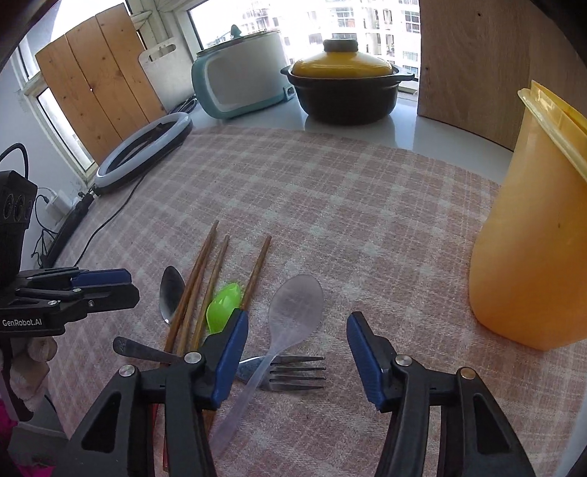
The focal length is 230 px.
Query: Q: distance between the spot at (465, 342) and the spot at (275, 443), in mm?
Result: ~144 millimeters.
Query: how far away is the spot at (173, 177) from the camera in this shot
Measure in mm.
Result: ~301 millimeters.
Query: Quick sanity check: the spot at (206, 129) more than 800 millimeters out from the camera?
Result: No.
Query: Which is at less depth: the spot at (396, 146) or the spot at (275, 443)?
Result: The spot at (275, 443).
Query: In terms of distance from the camera, by what margin does the spot at (376, 292) exceed the spot at (357, 334), in mm?
Result: ~57 millimeters.
Query: how far between the spot at (173, 177) and the spot at (206, 129)
Measure in mm.
Result: ~142 millimeters.
Query: Estimate, in the real 3D scene, the distance from the spot at (376, 292) to the spot at (396, 146). Measure in mm.
Result: ~191 millimeters.
Query: What's the range from the camera to the spot at (465, 342), in mm?
Result: ~115 millimeters.
